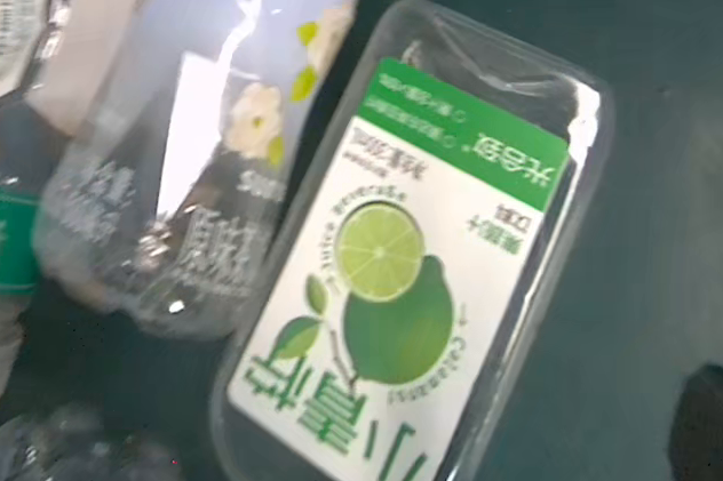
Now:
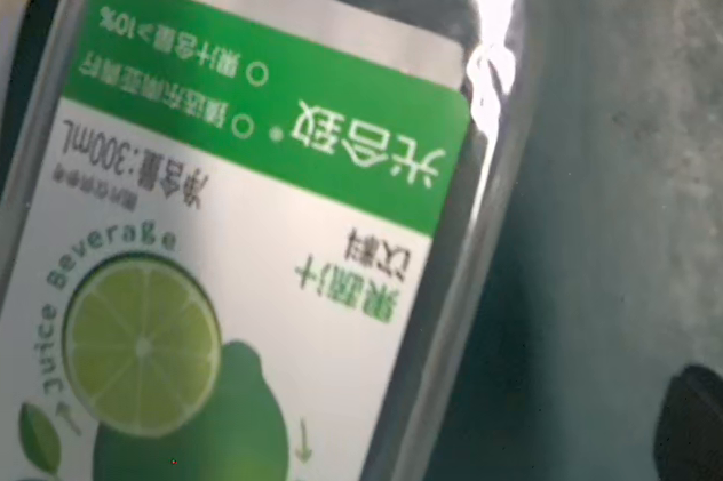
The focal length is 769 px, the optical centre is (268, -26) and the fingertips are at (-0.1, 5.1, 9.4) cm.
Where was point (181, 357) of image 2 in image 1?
[400, 260]
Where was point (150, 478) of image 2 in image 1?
[374, 323]
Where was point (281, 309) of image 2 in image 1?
[458, 241]
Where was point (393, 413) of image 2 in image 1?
[516, 303]
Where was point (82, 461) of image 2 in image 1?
[338, 309]
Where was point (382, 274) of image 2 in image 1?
[514, 229]
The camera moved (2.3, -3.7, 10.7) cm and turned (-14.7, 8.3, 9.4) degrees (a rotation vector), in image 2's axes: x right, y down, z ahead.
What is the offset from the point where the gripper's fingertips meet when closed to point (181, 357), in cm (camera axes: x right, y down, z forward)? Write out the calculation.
In image 1: (400, 260)
Lens distortion: small
Without the rotation = (400, 260) rotated by (14.7, -8.3, -9.4) degrees = (309, 34)
Disparity in y = 34 − 357 = -323 px
Pixels from centre = 34 − (-26) = 60 px
Depth = (focal length × move down − pixels from centre × move ahead) ÷ disparity = (769 × (-3.7) − 60 × 10.7) ÷ (-323) = (-2845.3 − 642) ÷ (-323) = -3487.3 ÷ (-323) = 10.8 cm
Right of the camera ≈ -1.2 cm
Down from the camera ≈ 5.0 cm
From the fingertips = (right, down, depth) − fingertips = (-1.2, 5.0, 10.8) − (-0.1, 5.1, 9.4) = (-1.1, -0.1, 1.4) cm
Is that point where the fingertips would close? maybe
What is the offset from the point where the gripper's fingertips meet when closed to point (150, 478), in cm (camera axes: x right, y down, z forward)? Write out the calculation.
In image 1: (374, 323)
Lens distortion: small
Without the rotation = (374, 323) rotated by (14.7, -8.3, -9.4) degrees = (294, 92)
Disparity in y = 92 − 478 = -386 px
Pixels from centre = 92 − (-26) = 118 px
Depth = (focal length × move down − pixels from centre × move ahead) ÷ disparity = (769 × (-3.7) − 118 × 10.7) ÷ (-386) = (-2845.3 − 1262.6) ÷ (-386) = -4107.9 ÷ (-386) = 10.6 cm
Right of the camera ≈ -1.6 cm
Down from the camera ≈ 6.4 cm
From the fingertips = (right, down, depth) − fingertips = (-1.6, 6.4, 10.6) − (-0.1, 5.1, 9.4) = (-1.5, 1.3, 1.2) cm
Is that point where the fingertips would close? maybe
